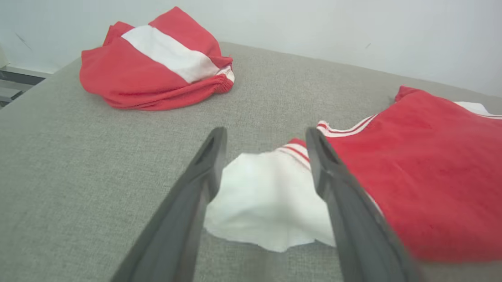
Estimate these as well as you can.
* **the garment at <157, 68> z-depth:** 252 mm
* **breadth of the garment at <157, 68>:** 170 mm
